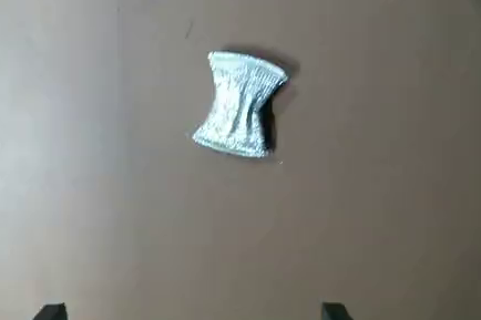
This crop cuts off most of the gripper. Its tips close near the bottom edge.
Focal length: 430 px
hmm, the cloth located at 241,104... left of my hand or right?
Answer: right
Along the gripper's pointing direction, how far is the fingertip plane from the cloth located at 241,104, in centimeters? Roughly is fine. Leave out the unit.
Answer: 37
